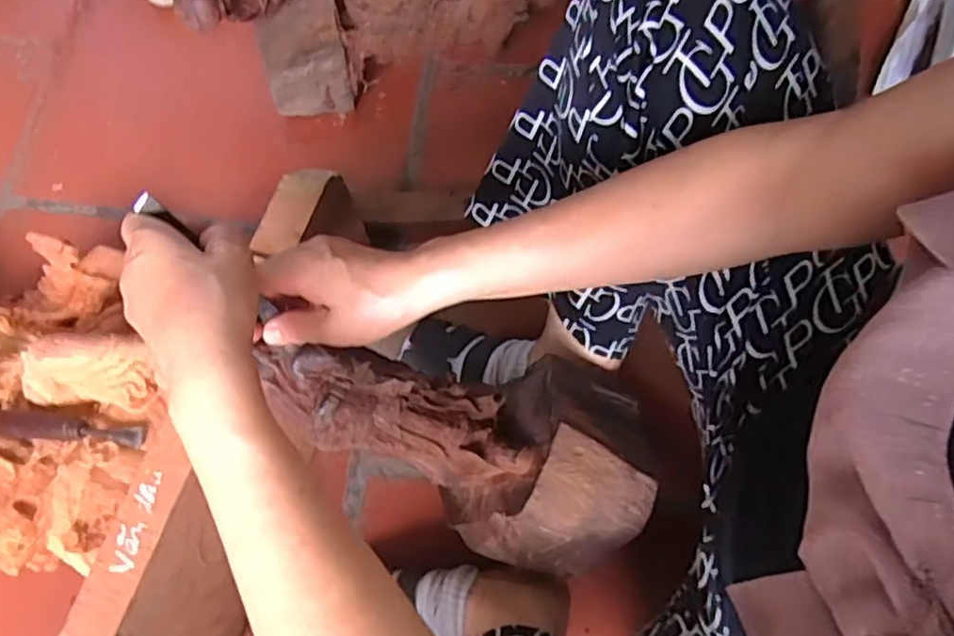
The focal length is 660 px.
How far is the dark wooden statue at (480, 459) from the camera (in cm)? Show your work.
Opposite edges: (277, 418), (646, 443)
Physical size ≈ 28.6 cm
Size in pixels = sqrt((646 - 277)^2 + (443 - 418)^2) = 370 px
Distance from the camera = focal length * physical size / size in pixels = 660 * 28.6 / 370 = 51.0 cm
